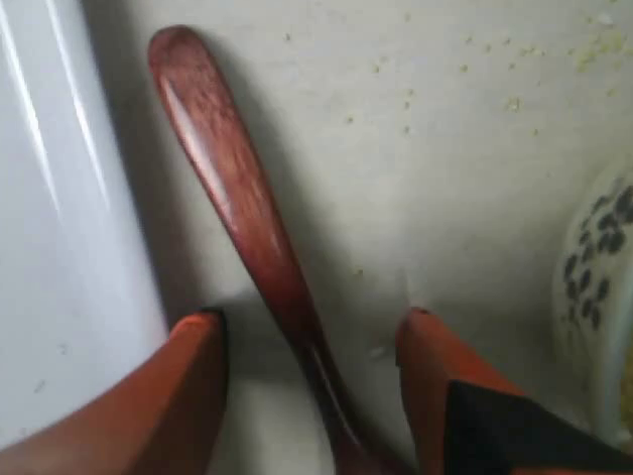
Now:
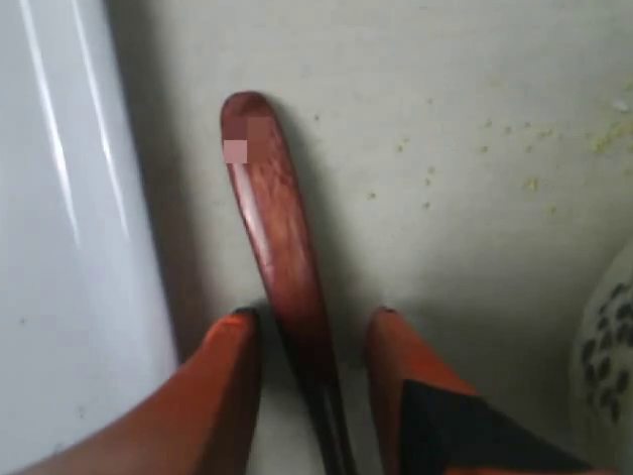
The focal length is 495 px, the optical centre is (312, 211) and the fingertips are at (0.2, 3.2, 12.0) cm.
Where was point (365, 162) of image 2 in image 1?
[341, 85]
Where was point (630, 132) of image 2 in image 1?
[614, 48]
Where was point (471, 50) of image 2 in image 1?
out of view
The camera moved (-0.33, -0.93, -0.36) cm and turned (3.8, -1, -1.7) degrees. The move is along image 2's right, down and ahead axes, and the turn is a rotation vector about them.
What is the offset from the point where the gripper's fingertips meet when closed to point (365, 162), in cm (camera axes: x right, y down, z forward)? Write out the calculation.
In image 1: (341, 85)
Lens distortion: small
Corrected for the turn = (341, 85) rotated by (-3.8, 1, 1.7) degrees = (352, 120)
Disparity in y = 120 - 162 = -42 px
Pixels from centre = 120 - 211 = -91 px
Depth = (focal length * move down - pixels from centre * move ahead) / disparity = (495 * (-0.93) - (-91) * (-0.36)) / (-42) = (-460.35 - 32.76) / (-42) = -493.11 / (-42) = 11.7 cm
Right of the camera = (x - centre x) * depth / focal length = (365 - 312) * 11.7 / 495 = 1.3 cm
Down from the camera = (y - centre y) * depth / focal length = (162 - 211) * 11.7 / 495 = -1.2 cm
From the fingertips = (right, down, depth) - fingertips = (1.3, -1.2, 11.7) - (0.2, 3.2, 12.0) = (1.1, -4.4, -0.3) cm
Between the fingers? no
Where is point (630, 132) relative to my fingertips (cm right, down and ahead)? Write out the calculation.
In image 1: (614, 48)
Lens distortion: small
Corrected for the turn = (614, 48) rotated by (-3.8, 1, 1.7) degrees = (624, 91)
Disparity in y = 91 - 132 = -41 px
Pixels from centre = 91 - 211 = -120 px
Depth = (focal length * move down - pixels from centre * move ahead) / disparity = (495 * (-0.93) - (-120) * (-0.36)) / (-41) = (-460.35 - 43.2) / (-41) = -503.55 / (-41) = 12.3 cm
Right of the camera = (x - centre x) * depth / focal length = (630 - 312) * 12.3 / 495 = 7.9 cm
Down from the camera = (y - centre y) * depth / focal length = (132 - 211) * 12.3 / 495 = -2.0 cm
From the fingertips = (right, down, depth) - fingertips = (7.9, -2.0, 12.3) - (0.2, 3.2, 12.0) = (7.7, -5.2, 0.3) cm
Between the fingers? no
